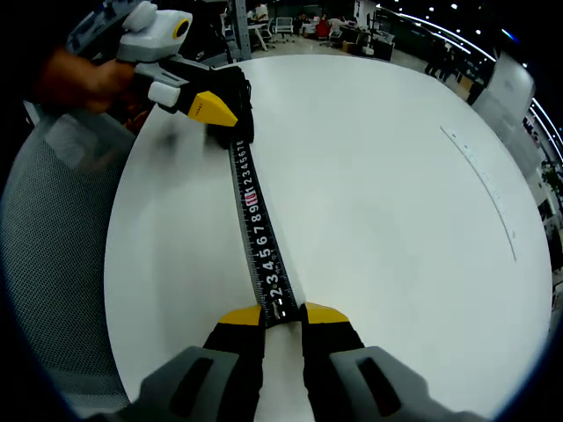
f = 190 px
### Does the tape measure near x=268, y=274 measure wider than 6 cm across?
No

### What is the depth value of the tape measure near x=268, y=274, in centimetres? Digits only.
12.5

